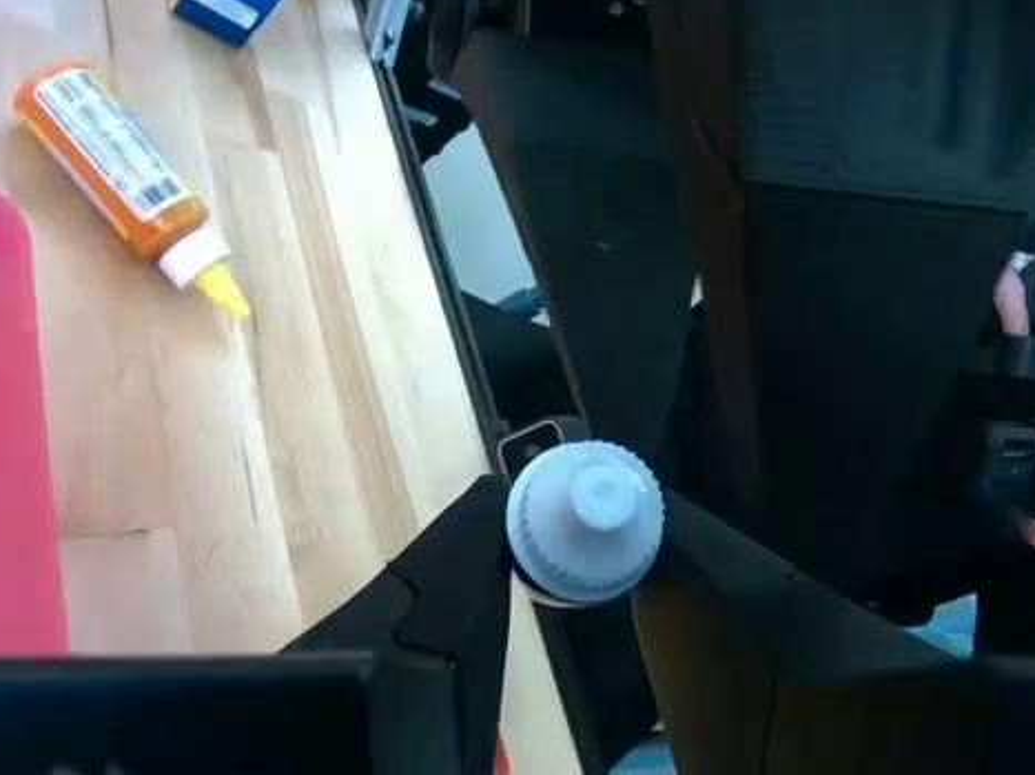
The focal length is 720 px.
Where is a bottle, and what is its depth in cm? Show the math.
Location: (85, 129)
Edge pixels: (109, 221), (172, 168)
Span in pixels = √((172 - 109)² + (221 - 168)²) = 82 px
Real span ≈ 3.3 cm
Depth = focal length · real span / span in pixels = 720 · 3.3 / 82 = 29.0 cm
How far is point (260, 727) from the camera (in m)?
0.036
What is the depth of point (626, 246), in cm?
12.3
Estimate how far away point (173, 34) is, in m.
0.379
